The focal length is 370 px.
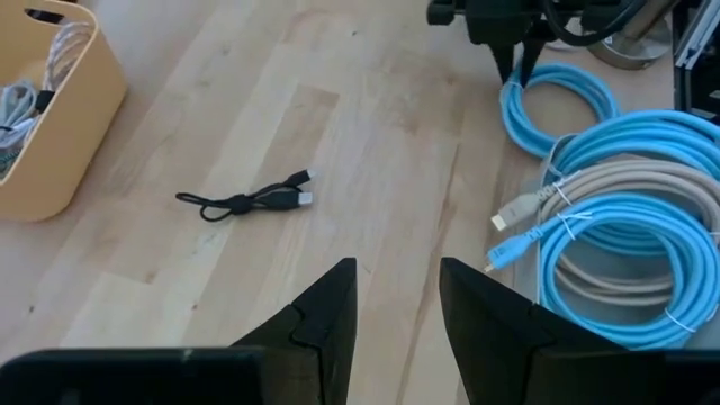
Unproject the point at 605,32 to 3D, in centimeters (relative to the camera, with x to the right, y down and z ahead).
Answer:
(20.5, -14.7, 30.4)

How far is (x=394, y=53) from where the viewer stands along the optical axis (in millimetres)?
431

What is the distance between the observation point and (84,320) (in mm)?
308

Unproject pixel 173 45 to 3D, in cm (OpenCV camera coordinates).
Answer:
(-22.1, -18.8, 42.2)

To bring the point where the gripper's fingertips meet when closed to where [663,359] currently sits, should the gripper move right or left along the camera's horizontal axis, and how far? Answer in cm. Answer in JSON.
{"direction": "right", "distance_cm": 2.0}

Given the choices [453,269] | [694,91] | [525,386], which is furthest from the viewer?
[694,91]

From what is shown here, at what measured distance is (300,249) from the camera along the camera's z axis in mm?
339

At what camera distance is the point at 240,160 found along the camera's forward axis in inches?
14.59

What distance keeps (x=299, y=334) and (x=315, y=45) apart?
428 mm

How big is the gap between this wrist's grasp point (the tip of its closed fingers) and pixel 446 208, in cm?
26.2

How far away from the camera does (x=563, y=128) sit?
1.319ft

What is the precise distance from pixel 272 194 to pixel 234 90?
0.460ft

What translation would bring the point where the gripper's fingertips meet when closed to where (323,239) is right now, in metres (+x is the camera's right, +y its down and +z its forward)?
(-0.047, 0.012, 0.235)

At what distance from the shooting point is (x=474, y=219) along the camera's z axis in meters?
0.357

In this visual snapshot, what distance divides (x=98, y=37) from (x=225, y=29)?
0.142m

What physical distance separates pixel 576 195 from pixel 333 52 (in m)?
0.303

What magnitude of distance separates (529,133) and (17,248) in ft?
1.645

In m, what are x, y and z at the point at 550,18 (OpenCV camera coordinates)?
(0.166, -0.166, 0.318)

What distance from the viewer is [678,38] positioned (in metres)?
0.446

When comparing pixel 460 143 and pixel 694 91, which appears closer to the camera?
pixel 460 143

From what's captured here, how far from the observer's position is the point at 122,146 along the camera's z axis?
370mm

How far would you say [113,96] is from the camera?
367mm

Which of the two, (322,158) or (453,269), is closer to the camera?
(453,269)

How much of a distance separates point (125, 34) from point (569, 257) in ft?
1.781

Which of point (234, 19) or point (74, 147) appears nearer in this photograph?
point (74, 147)

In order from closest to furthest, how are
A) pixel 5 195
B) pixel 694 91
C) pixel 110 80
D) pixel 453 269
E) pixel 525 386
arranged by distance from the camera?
1. pixel 525 386
2. pixel 453 269
3. pixel 5 195
4. pixel 110 80
5. pixel 694 91

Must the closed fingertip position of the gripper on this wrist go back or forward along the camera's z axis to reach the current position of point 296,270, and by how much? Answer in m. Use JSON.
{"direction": "forward", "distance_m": 0.222}
